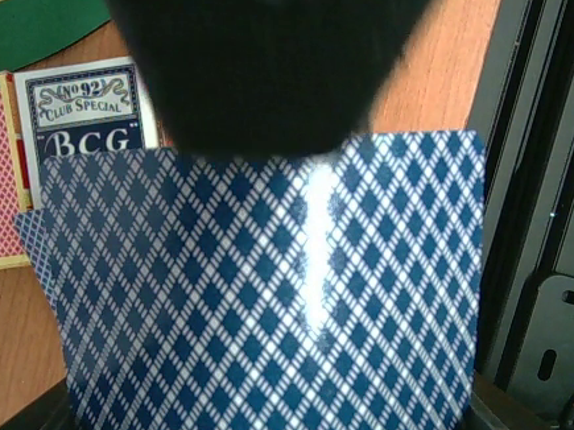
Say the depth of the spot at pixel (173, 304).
62 millimeters

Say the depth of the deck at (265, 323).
61 millimeters

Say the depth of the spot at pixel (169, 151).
62 millimeters

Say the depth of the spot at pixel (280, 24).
38 millimeters

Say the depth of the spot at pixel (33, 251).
241 millimeters

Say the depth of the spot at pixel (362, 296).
64 millimeters

